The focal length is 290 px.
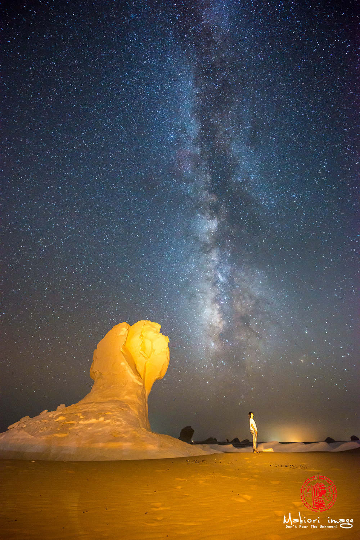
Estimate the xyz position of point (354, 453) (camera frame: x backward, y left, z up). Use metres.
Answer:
(-13.72, -8.20, -8.63)

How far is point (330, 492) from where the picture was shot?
19.3 feet

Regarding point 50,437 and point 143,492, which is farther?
point 50,437

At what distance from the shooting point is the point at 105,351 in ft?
60.0

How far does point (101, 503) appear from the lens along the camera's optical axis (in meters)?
4.98

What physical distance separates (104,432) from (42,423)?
3.31 m

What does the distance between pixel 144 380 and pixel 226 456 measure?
728cm

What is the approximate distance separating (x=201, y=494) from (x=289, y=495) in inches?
66.3

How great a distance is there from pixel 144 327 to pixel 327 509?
15.1 m

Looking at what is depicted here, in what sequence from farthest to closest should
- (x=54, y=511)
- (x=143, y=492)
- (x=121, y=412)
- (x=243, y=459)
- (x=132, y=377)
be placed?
(x=132, y=377), (x=121, y=412), (x=243, y=459), (x=143, y=492), (x=54, y=511)

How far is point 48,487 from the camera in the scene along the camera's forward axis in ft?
19.6

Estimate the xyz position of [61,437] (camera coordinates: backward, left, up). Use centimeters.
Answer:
(-1189, 486, -682)

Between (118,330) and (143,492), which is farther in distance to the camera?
(118,330)

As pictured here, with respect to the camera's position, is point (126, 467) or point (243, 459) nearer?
point (126, 467)

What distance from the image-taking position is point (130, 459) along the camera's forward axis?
10867 millimetres

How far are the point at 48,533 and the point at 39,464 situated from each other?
22.3ft

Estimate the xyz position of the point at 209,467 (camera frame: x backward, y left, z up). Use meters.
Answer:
(-9.34, -0.95, -6.32)

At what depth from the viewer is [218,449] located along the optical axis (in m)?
19.0

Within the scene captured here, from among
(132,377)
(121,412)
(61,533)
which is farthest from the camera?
(132,377)

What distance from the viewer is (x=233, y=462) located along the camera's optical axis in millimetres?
10523

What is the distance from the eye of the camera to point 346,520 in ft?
14.0

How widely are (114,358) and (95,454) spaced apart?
23.1ft

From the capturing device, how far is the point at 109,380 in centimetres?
1734
